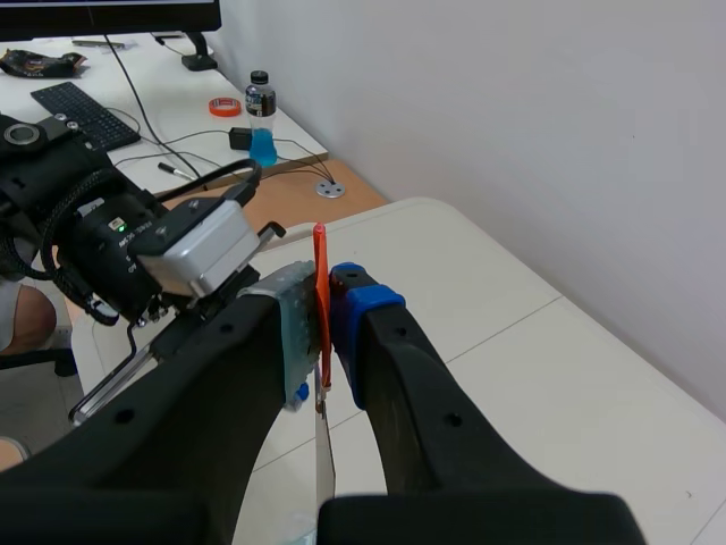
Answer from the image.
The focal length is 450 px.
the point at (89, 28) depth from viewpoint (mm) = 1151
farther object (the point at (607, 471) | the point at (254, 78)) = point at (254, 78)
the point at (370, 45) → the point at (607, 471) length (mm) = 858
dist the point at (254, 78) to the point at (89, 28) (mm) = 550
closer to viewer the point at (413, 414) vs the point at (524, 329) = point at (413, 414)
camera proximity the point at (370, 45) vs the point at (19, 417) = point at (370, 45)
